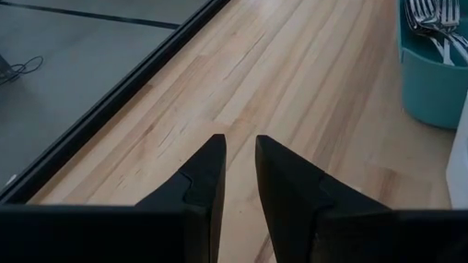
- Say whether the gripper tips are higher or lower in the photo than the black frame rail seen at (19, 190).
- In the photo, the gripper tips appear higher than the black frame rail seen at (19, 190).
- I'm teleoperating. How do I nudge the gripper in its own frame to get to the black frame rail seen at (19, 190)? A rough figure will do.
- Move the gripper 9 inches left, 6 inches down and 6 inches forward.
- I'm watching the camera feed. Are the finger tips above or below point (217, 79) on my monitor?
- The finger tips appear below point (217, 79) in the picture.
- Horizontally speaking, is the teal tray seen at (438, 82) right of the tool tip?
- yes
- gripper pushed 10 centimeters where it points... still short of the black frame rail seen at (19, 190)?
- yes
